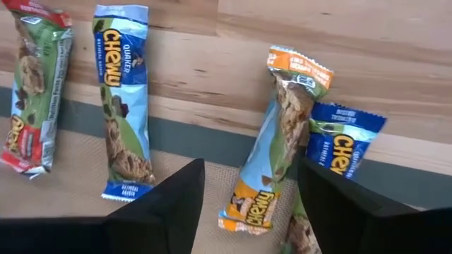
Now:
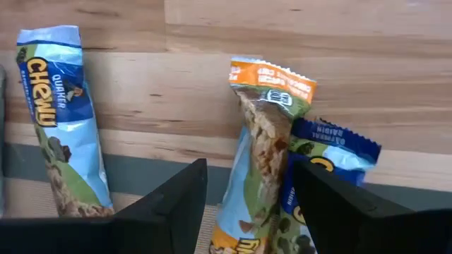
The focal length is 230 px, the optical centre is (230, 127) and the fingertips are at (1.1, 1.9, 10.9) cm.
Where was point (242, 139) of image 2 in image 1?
[269, 113]
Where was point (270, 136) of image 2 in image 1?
[296, 109]
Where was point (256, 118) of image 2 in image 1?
[287, 94]
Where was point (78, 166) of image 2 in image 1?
[132, 122]
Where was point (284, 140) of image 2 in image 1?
[307, 113]
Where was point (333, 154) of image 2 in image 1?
[348, 131]
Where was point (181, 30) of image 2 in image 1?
[230, 19]
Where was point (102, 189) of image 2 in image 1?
[145, 145]
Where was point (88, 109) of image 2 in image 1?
[144, 76]
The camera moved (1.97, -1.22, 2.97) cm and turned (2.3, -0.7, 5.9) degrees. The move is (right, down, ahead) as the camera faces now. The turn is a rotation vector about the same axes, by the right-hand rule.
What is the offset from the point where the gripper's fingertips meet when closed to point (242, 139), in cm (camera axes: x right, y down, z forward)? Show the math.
In image 1: (269, 113)
Lens distortion: small
Without the rotation = (269, 113) rotated by (-2.3, 0.7, -5.9) degrees = (271, 118)
Shift in x = 271 - 242 = 29 px
Pixels from centre = 271 - 230 = 41 px
Depth = (focal length × move right - pixels from centre × move ahead) / shift = (230 × 1.97 - 41 × 2.97) / 29 = (453.1 - 121.77) / 29 = 331.33 / 29 = 11.4 cm
Right of the camera = (x - centre x) × depth / focal length = (242 - 230) × 11.4 / 230 = 0.6 cm
Down from the camera = (y - centre y) × depth / focal length = (139 - 127) × 11.4 / 230 = 0.6 cm
Offset = (right, down, depth) - fingertips = (0.6, 0.6, 11.4) - (1.1, 1.9, 10.9) = (-0.5, -1.3, 0.5) cm
Between the fingers? maybe
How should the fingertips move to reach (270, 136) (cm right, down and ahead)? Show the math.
In image 1: (296, 109)
Lens distortion: small
Without the rotation = (296, 109) rotated by (-2.3, 0.7, -5.9) degrees = (297, 111)
Shift in x = 297 - 270 = 27 px
Pixels from centre = 297 - 230 = 67 px
Depth = (focal length × move right - pixels from centre × move ahead) / shift = (230 × 1.97 - 67 × 2.97) / 27 = (453.1 - 198.99) / 27 = 254.11 / 27 = 9.4 cm
Right of the camera = (x - centre x) × depth / focal length = (270 - 230) × 9.4 / 230 = 1.6 cm
Down from the camera = (y - centre y) × depth / focal length = (136 - 127) × 9.4 / 230 = 0.4 cm
Offset = (right, down, depth) - fingertips = (1.6, 0.4, 9.4) - (1.1, 1.9, 10.9) = (0.5, -1.5, -1.5) cm
Between the fingers? no
